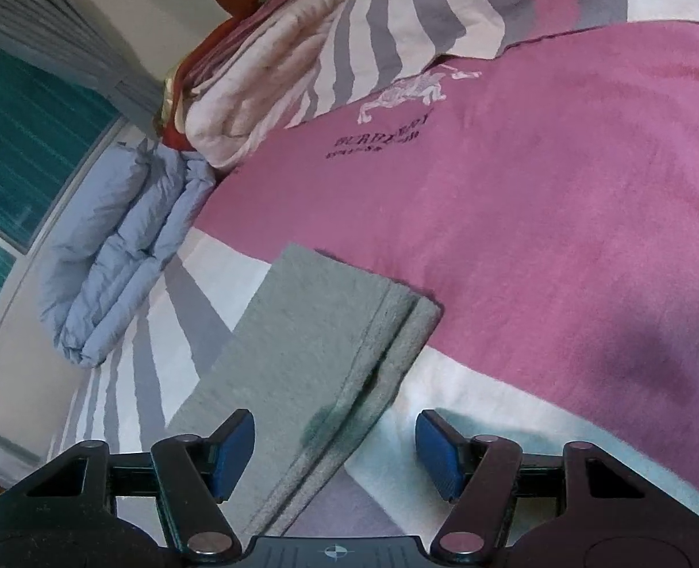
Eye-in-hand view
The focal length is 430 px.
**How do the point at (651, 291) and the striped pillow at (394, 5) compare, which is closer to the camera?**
The closer one is the point at (651, 291).

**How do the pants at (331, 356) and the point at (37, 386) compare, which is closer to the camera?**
The closer one is the pants at (331, 356).

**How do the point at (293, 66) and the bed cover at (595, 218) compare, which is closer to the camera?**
The closer one is the bed cover at (595, 218).

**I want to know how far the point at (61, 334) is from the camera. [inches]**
31.9 in, roughly.

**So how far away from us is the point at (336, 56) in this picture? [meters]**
Around 0.589 m.

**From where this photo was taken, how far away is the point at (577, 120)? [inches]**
8.2 in.

